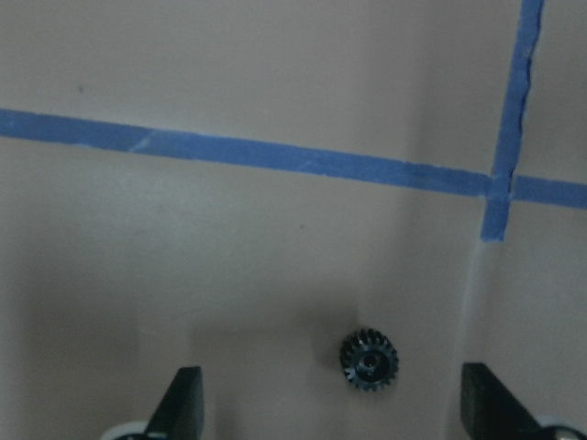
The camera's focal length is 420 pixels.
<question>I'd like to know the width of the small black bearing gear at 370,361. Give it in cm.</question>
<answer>2.1 cm.</answer>
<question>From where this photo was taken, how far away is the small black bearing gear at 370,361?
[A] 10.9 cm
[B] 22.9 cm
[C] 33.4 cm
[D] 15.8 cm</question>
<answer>D</answer>
